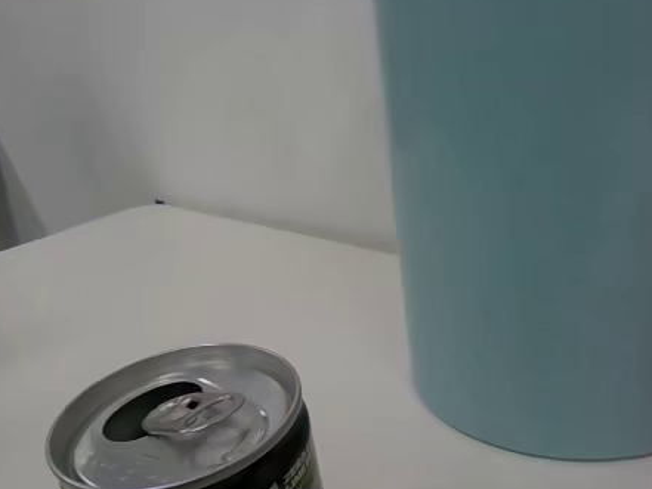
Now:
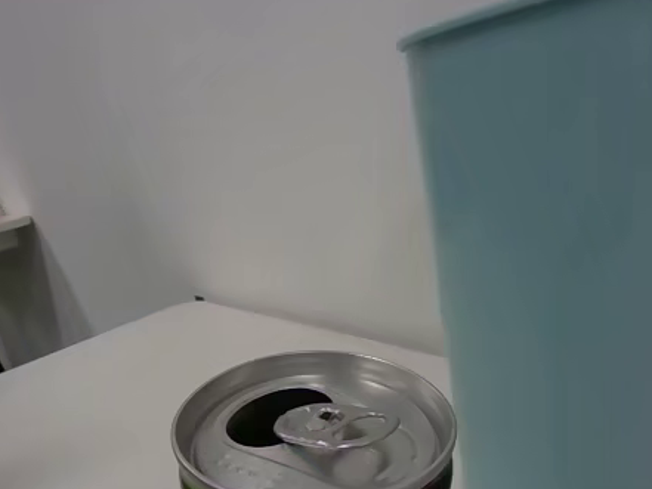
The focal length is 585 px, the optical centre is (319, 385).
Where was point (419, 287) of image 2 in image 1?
[384, 181]
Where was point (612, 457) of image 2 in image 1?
[564, 325]
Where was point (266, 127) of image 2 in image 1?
out of view
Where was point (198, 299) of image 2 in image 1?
[158, 202]
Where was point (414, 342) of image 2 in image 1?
[378, 242]
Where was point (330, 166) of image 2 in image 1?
[294, 43]
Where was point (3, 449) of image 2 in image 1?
out of view
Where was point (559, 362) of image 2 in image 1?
[513, 216]
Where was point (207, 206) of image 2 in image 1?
[166, 95]
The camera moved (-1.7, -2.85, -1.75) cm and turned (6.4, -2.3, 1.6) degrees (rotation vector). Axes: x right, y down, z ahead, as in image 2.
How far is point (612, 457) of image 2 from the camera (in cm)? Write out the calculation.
In image 1: (564, 325)
Lens distortion: small
Without the rotation = (564, 325) rotated by (-6.4, 2.3, -1.6) degrees = (590, 383)
Disparity in y = 383 - 457 = -74 px
Pixels from centre = 383 - 385 = -2 px
Depth = (focal length * move down - pixels from centre * move ahead) / disparity = (585 * (-2.85) - (-2) * (-1.75)) / (-74) = (-1667.25 - 3.5) / (-74) = -1670.75 / (-74) = 22.6 cm
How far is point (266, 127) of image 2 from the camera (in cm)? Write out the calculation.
In image 1: out of view, so can't triangulate
Estimated depth ~ 54.6 cm
